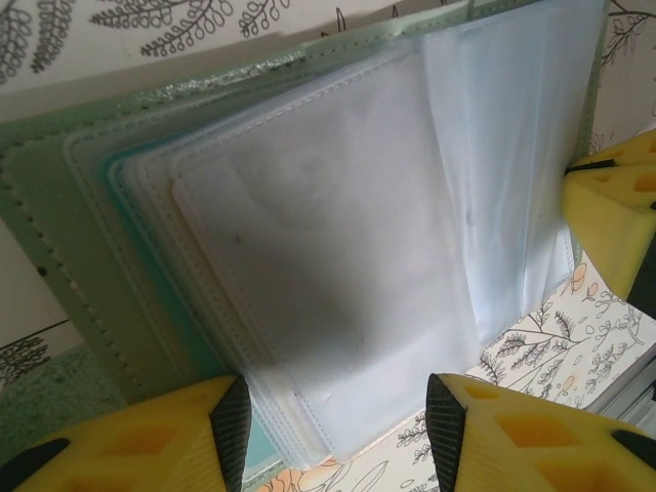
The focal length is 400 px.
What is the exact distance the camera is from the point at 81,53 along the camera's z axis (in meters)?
0.06

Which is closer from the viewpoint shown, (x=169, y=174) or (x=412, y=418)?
(x=169, y=174)

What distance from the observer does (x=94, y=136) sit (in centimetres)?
6.7

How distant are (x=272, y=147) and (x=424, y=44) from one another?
4.3 centimetres

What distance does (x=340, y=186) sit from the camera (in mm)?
89

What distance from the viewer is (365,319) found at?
0.10m

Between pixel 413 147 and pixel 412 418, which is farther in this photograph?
pixel 412 418

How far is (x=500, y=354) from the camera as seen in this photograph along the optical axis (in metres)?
0.16

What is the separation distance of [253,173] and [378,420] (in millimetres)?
85

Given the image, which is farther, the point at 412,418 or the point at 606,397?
the point at 606,397

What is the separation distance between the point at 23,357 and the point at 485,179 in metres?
0.12

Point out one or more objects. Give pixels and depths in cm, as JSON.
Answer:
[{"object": "sage-green cover", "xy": [63, 236], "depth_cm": 6.9}]

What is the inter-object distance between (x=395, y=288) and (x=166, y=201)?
6.2 centimetres

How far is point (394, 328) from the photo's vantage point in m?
0.11

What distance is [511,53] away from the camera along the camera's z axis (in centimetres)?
10.4

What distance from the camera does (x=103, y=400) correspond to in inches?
3.23

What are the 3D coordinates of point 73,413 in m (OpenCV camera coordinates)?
(-0.053, 0.034, 0.081)

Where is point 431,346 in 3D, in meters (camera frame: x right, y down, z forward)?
(0.031, 0.031, 0.124)
